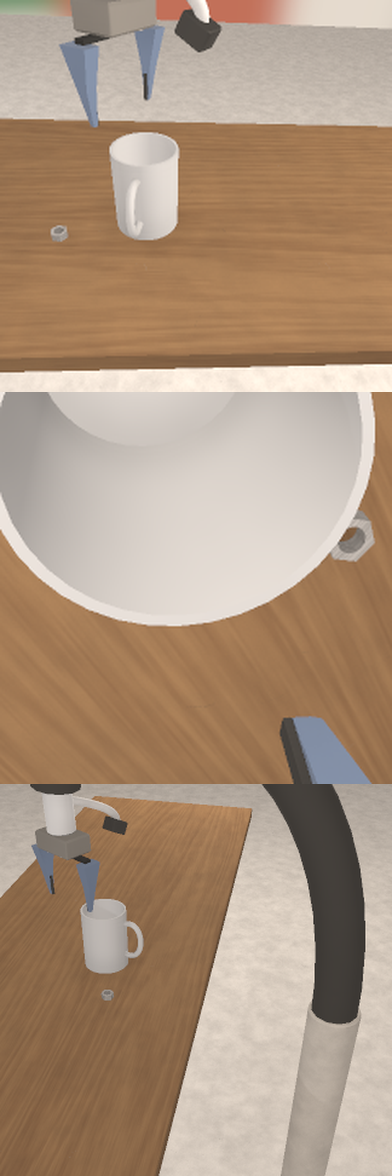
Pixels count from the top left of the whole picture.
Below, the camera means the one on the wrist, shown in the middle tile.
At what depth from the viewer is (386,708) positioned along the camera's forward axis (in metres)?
0.349

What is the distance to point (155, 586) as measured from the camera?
164mm

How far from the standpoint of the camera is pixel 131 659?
306 mm

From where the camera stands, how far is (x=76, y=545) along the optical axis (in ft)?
0.540

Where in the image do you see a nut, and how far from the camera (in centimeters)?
(357, 542), 28.3 centimeters

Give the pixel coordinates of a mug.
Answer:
(185,426)
